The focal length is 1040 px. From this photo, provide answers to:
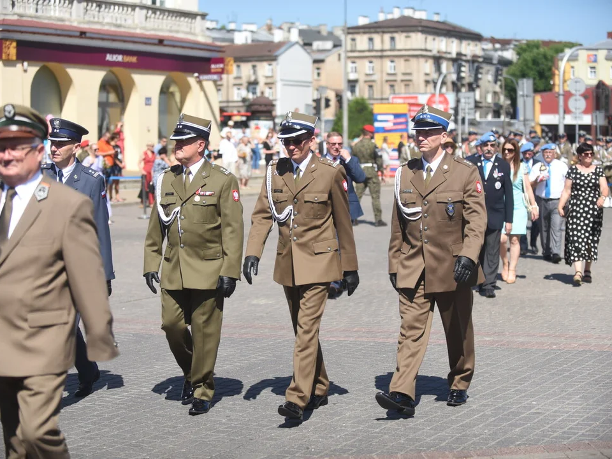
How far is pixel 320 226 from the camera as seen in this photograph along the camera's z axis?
22.6 ft

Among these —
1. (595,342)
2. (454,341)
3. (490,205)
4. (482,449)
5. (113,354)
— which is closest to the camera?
(113,354)

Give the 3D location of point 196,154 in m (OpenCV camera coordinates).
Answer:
(-0.73, -0.50, 6.98)

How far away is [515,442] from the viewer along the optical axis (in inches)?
240

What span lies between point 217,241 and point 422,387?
1.90 m

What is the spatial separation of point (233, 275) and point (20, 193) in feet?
8.11

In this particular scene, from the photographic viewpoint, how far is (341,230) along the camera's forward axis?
694cm

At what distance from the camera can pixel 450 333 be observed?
7.02 m

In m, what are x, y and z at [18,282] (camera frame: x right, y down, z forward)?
(-1.22, 0.22, 4.42)

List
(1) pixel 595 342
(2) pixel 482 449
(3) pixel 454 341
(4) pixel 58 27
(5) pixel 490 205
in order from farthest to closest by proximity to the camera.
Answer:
(4) pixel 58 27
(5) pixel 490 205
(1) pixel 595 342
(3) pixel 454 341
(2) pixel 482 449

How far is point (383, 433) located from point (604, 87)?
96.4ft

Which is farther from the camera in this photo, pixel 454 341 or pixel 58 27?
pixel 58 27

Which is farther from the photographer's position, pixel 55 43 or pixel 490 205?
pixel 55 43

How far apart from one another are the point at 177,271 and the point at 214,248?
29cm

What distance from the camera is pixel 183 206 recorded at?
22.7 ft

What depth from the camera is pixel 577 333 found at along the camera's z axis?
9.79m

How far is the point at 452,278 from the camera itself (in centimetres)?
682

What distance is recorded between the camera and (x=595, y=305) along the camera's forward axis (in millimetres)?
11592

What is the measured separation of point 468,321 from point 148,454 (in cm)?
239

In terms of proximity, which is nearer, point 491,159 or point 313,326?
point 313,326

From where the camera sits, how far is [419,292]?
6.87 meters

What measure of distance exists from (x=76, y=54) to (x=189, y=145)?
28.9 m

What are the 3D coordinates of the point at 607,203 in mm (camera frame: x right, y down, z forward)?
(8135, -697, 28279)
